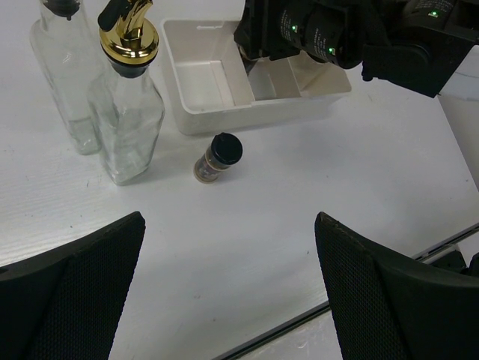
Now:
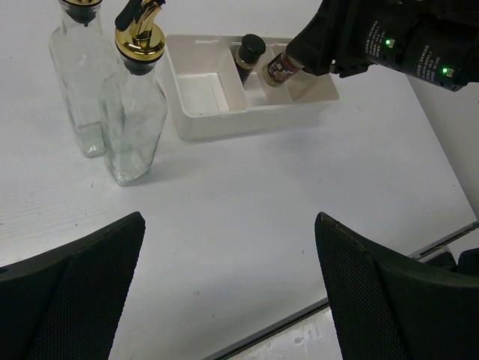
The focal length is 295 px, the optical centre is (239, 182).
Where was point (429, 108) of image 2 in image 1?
[445, 97]
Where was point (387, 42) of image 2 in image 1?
moved
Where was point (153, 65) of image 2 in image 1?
[145, 67]
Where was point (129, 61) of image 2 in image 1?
[118, 65]
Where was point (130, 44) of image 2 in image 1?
[118, 46]
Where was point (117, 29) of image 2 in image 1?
[101, 29]
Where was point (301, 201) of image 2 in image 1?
[308, 199]
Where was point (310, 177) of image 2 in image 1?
[317, 173]
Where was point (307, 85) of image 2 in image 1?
[316, 75]
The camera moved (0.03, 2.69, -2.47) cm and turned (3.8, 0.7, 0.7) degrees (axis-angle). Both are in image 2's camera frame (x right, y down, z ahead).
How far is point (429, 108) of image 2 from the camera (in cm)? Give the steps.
Same point in image 1: (445, 97)
Lens distortion: small
With the camera's turn undone = (445, 97) rotated by (-3.8, -0.7, -0.7) degrees = (435, 116)
Shift in y = 116 - 108 = 8 px, too small to triangulate
Estimated depth ≈ 77.8 cm
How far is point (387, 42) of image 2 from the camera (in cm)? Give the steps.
Same point in image 1: it moved, so can't triangulate
Estimated depth ≈ 27.6 cm
